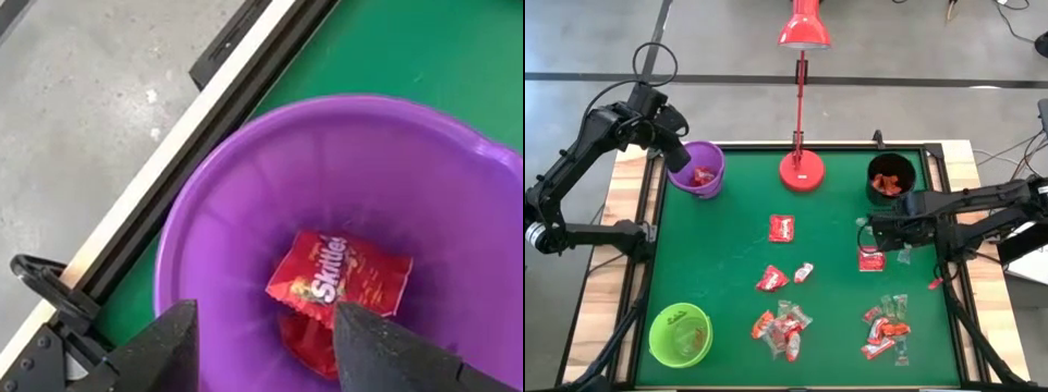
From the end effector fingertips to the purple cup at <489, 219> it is 15 centimeters.
